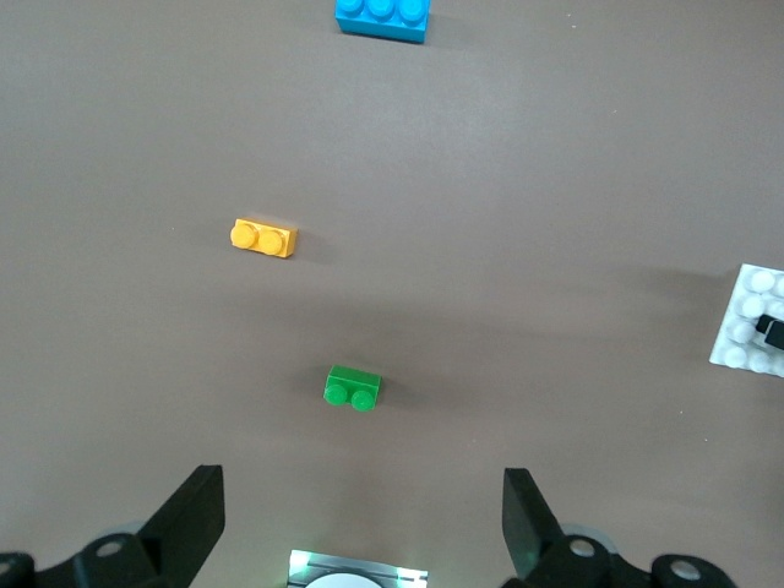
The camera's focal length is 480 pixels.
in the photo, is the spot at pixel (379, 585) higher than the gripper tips No.
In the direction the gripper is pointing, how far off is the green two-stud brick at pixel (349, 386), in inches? 15.5in.
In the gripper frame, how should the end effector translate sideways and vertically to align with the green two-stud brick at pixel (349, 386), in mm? Left: 45mm and down: 76mm.
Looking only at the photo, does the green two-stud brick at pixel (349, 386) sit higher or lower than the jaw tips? Higher.
